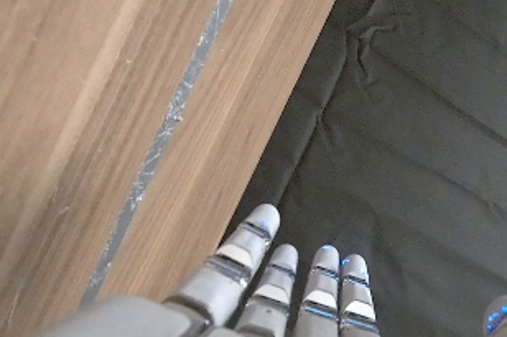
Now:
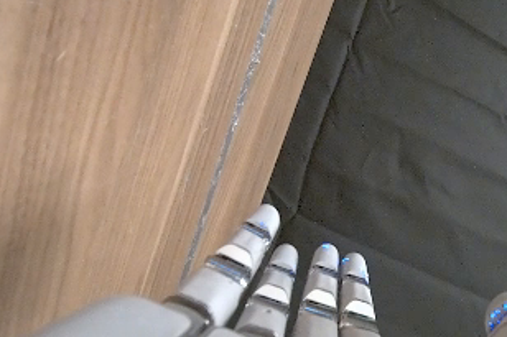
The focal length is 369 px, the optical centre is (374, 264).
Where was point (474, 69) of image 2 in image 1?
[460, 152]
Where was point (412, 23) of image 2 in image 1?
[392, 98]
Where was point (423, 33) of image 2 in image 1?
[404, 110]
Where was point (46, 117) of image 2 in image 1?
out of view
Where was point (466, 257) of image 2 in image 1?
out of view
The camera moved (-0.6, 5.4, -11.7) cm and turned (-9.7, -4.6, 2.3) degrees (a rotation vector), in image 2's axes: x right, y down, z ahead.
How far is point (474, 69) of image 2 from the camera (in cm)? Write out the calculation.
Match in image 1: (460, 152)
Lens distortion: small, but non-square pixels can throw off triangulation
Estimated depth: about 61.9 cm
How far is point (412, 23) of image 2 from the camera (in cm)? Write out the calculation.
Match in image 1: (392, 98)
Lens distortion: small, but non-square pixels can throw off triangulation
Estimated depth: about 60.1 cm
